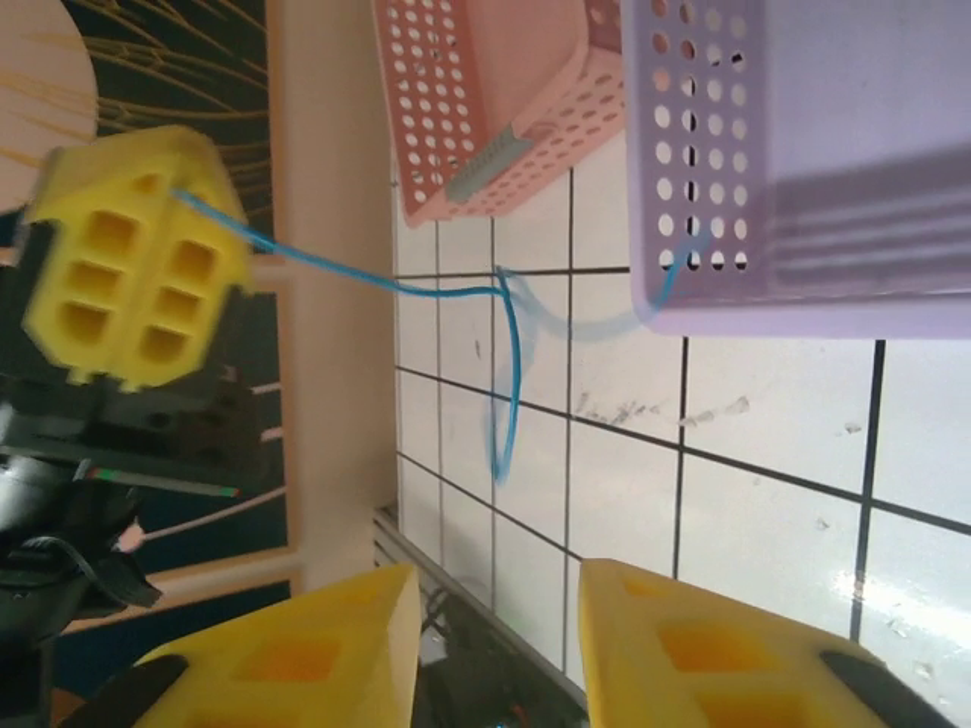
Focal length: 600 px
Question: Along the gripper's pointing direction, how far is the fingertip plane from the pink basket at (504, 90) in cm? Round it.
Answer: 43

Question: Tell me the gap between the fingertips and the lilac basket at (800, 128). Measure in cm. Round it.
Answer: 26

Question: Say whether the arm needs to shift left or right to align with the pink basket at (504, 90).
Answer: right

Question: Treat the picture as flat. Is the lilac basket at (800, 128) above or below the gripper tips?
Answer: above

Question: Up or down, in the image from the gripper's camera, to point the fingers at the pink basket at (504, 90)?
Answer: up

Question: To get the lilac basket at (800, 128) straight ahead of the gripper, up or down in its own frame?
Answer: up

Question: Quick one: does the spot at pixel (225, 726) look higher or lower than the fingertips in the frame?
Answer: lower

